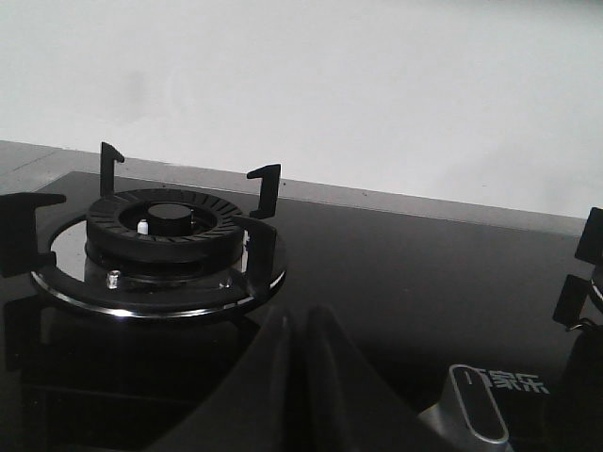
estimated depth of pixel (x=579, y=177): 61 cm
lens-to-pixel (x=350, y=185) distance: 60 cm
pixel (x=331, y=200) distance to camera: 54 cm
